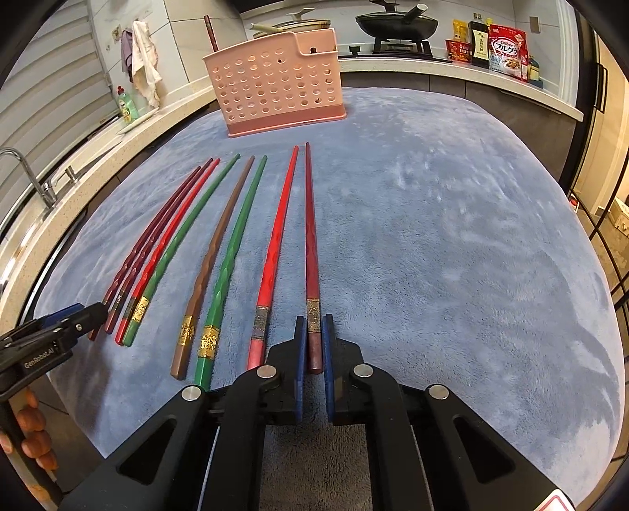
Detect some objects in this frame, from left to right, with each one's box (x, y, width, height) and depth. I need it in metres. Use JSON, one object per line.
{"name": "bright red chopstick", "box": [88, 158, 125, 183], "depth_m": 0.157}
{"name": "bright red chopstick", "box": [105, 170, 98, 164], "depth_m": 0.144}
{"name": "bright red chopstick", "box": [115, 158, 106, 188], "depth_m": 0.153}
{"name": "green chopstick", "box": [195, 156, 72, 235], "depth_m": 0.118}
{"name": "pink plastic basket", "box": [204, 29, 142, 109], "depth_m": 0.258}
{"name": "bright red chopstick", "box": [246, 146, 53, 224], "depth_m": 0.121}
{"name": "bright red chopstick", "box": [305, 143, 18, 231], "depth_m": 0.112}

